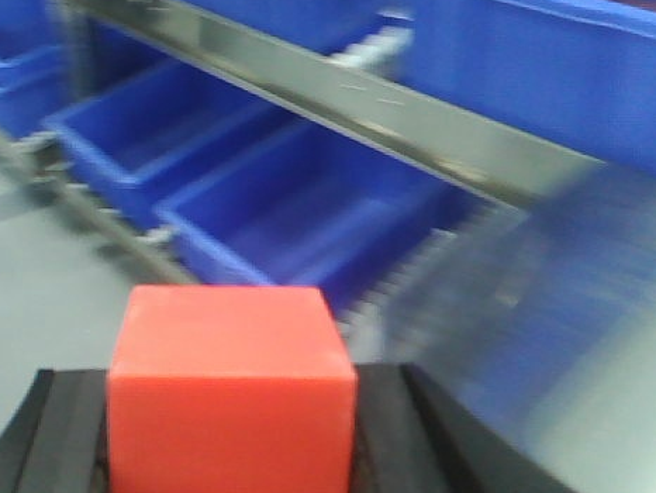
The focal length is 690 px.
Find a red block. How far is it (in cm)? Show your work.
Position in the image: (232, 379)
Edge pixels: (110, 431), (352, 433)
Size in pixels = sqrt((352 - 110)^2 + (433 - 431)^2) = 242 px
Physical size: about 3.3 cm
Distance from the camera = focal length * physical size / size in pixels = 690 * 3.3 / 242 = 9.4 cm
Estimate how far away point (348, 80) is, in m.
0.89
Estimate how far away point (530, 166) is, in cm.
72.3
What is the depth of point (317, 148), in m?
1.59
